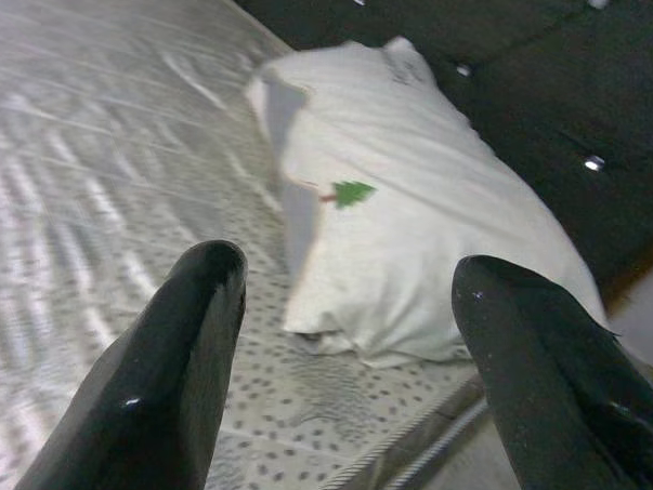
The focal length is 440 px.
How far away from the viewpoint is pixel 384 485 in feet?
1.463

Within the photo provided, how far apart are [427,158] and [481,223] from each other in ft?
0.334

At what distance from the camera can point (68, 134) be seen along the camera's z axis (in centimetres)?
62.0

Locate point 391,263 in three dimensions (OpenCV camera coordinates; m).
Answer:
(0.066, 0.019, 0.448)

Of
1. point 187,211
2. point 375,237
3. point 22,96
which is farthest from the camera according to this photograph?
point 22,96

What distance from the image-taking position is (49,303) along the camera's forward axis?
1.421ft

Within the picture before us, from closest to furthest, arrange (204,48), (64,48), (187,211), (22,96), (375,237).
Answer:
1. (375,237)
2. (187,211)
3. (22,96)
4. (64,48)
5. (204,48)

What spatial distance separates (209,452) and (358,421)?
390 millimetres

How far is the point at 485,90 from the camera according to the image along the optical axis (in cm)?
75.4

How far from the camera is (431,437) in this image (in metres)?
0.481

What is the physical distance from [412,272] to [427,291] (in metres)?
0.025

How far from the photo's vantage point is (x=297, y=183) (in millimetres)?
546

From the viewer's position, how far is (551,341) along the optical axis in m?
0.068

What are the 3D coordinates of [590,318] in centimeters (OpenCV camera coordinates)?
(4.4, 1.2, 7.4)

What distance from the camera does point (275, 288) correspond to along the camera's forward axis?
530 millimetres

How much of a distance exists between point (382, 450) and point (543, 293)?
0.394m

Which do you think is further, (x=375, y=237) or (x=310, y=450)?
(x=375, y=237)

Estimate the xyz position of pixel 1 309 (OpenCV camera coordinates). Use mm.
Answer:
(-308, 62, 416)

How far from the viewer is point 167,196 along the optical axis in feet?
1.931

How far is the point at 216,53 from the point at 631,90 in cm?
75.7

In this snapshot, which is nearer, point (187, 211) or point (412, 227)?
point (412, 227)

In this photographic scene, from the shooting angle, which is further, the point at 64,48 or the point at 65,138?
the point at 64,48

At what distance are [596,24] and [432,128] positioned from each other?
0.970 ft
